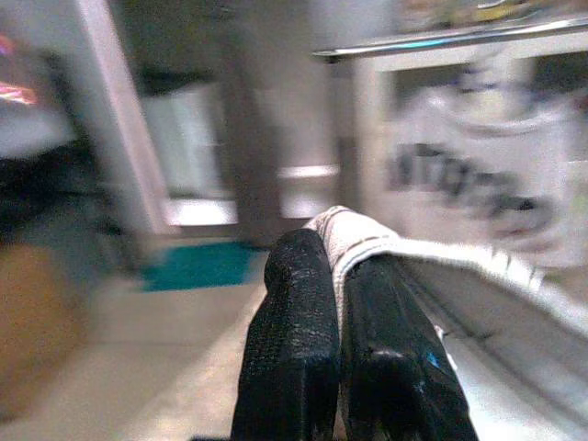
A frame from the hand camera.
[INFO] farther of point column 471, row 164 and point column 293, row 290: point column 471, row 164
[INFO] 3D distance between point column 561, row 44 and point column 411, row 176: 50.8 centimeters
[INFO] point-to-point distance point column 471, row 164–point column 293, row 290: 78.8 centimeters
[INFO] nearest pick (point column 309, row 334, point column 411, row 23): point column 309, row 334
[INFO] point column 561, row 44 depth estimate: 89.8 centimeters
